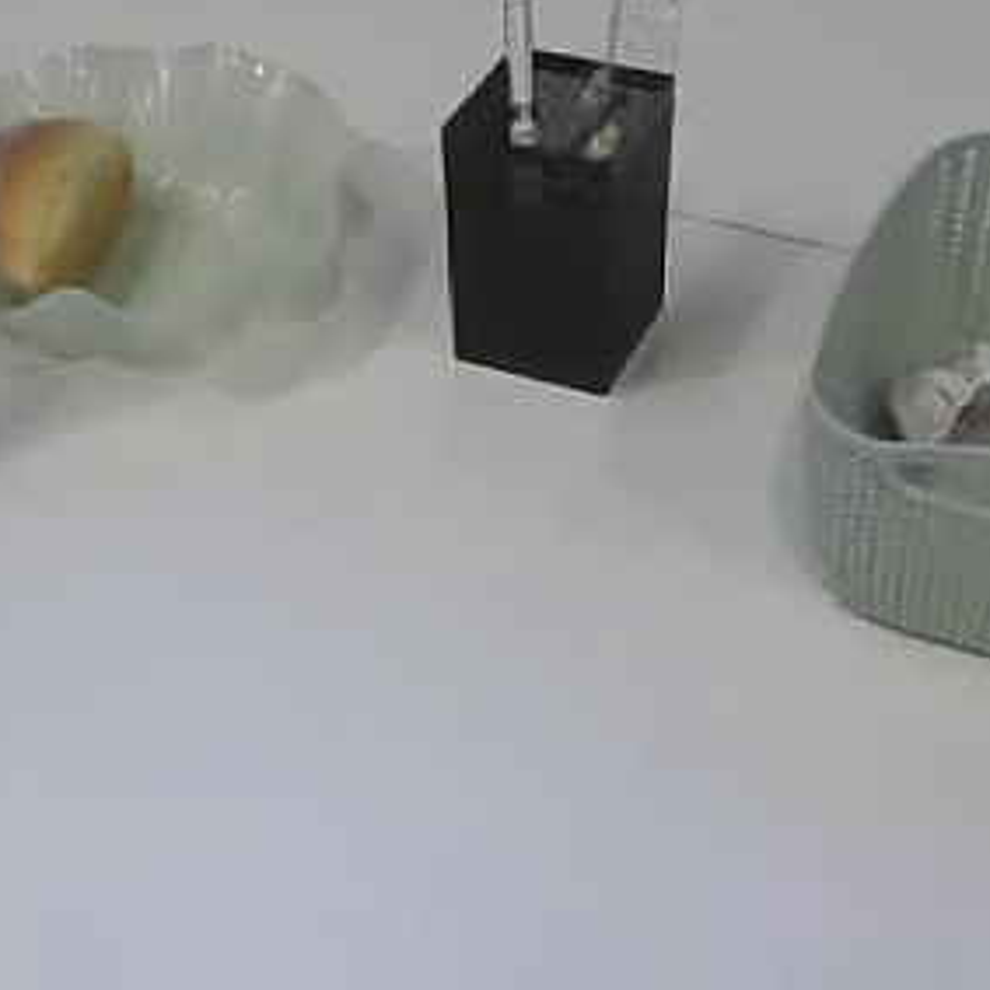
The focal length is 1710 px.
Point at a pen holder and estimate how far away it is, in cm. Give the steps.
Position in the image: (550, 225)
Edge pixels: (542, 379), (562, 55)
Apparent size = sqrt((562 - 542)^2 + (379 - 55)^2) = 325 px
Actual size ≈ 12.9 cm
Distance = focal length * actual size / apparent size = 1710 * 12.9 / 325 = 67.9 cm
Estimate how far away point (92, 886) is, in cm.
55.6
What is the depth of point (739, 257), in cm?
78.2
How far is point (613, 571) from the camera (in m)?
0.645
